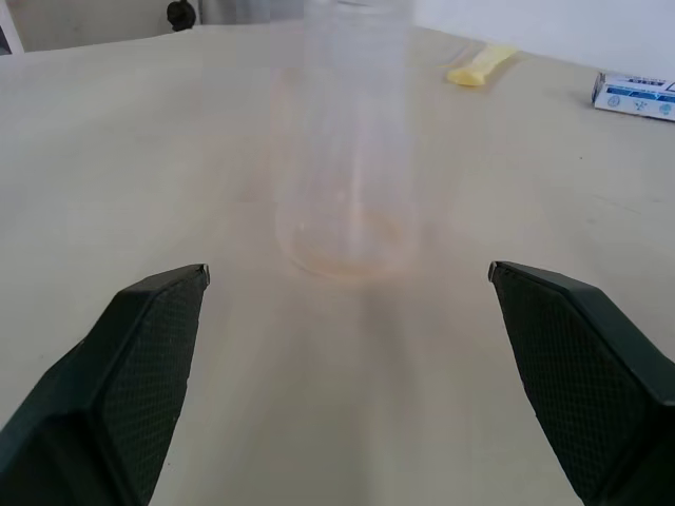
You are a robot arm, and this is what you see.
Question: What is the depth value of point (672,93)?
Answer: ~465 millimeters

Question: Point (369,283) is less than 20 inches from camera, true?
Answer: Yep

